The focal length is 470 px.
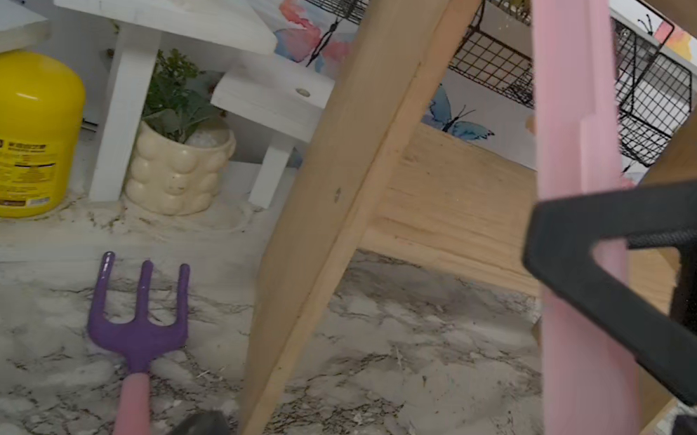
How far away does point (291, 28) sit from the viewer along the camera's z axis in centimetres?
60.2

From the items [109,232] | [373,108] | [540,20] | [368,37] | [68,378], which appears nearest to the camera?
[540,20]

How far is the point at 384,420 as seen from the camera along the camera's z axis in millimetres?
464

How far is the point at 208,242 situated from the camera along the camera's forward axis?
0.534 meters

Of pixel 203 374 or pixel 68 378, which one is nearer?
pixel 68 378

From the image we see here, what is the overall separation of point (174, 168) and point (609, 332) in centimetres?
47.1

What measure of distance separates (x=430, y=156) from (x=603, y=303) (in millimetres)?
323

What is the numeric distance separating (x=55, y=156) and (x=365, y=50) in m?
0.271

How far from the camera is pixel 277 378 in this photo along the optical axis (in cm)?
35.7

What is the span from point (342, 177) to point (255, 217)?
0.975 ft

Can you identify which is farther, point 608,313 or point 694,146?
point 694,146

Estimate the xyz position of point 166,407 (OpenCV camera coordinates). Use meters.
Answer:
(-0.130, 0.131, 0.408)

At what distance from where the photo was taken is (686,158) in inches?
18.53

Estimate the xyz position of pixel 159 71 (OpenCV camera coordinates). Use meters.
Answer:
(-0.181, -0.138, 0.509)

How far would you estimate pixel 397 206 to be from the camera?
0.318 m

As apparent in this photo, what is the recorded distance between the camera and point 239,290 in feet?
1.688

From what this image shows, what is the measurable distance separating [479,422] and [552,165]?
45.1cm

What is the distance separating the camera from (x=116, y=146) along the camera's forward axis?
1.595 ft

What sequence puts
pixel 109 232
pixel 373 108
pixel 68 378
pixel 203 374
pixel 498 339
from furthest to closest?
pixel 498 339 > pixel 109 232 > pixel 203 374 > pixel 68 378 > pixel 373 108

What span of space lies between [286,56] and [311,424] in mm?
408

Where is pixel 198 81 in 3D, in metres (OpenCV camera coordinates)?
(-0.155, -0.139, 0.544)

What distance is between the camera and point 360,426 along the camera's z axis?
0.451m

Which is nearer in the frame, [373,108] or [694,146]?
[373,108]
